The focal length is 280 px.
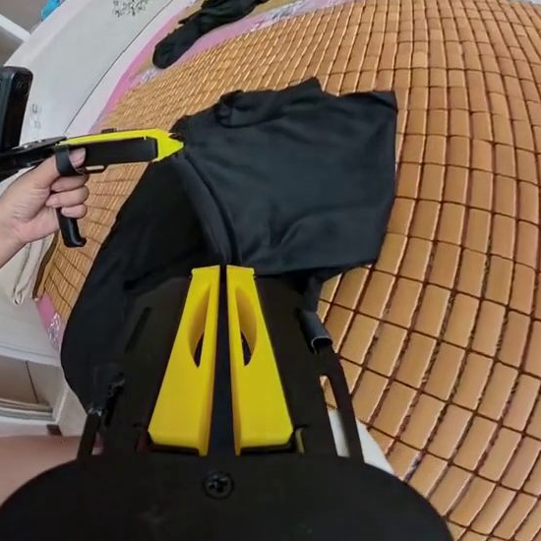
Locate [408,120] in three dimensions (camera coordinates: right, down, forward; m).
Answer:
(0.159, -0.161, 0.265)

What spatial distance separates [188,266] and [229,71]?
0.457 m

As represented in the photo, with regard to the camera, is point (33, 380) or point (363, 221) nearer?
point (363, 221)

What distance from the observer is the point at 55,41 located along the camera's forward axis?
0.711m

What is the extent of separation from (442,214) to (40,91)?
4.624 ft

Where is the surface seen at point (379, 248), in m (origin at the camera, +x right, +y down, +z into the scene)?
(0.096, -0.019, 0.238)

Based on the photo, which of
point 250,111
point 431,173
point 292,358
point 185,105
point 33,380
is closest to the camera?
point 292,358

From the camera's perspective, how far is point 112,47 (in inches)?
36.03

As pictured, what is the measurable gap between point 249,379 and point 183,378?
18mm

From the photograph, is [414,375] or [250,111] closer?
[414,375]

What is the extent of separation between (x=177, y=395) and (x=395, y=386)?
18.4 cm

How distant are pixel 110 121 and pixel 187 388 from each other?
45.02 inches

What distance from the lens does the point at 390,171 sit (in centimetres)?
25.1

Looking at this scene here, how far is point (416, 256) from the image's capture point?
8.71 inches

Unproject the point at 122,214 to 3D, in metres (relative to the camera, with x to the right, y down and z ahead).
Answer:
(-0.268, -0.103, 0.451)

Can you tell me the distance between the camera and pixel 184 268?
339 millimetres

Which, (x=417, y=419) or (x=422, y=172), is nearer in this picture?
(x=417, y=419)

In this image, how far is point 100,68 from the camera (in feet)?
2.996

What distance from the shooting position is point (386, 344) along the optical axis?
208mm

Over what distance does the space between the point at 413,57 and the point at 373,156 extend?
0.192m

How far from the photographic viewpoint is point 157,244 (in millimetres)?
378

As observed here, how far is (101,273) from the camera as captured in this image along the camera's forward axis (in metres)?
0.433

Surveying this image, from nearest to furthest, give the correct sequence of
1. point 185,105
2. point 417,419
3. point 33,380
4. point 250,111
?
point 417,419, point 250,111, point 185,105, point 33,380
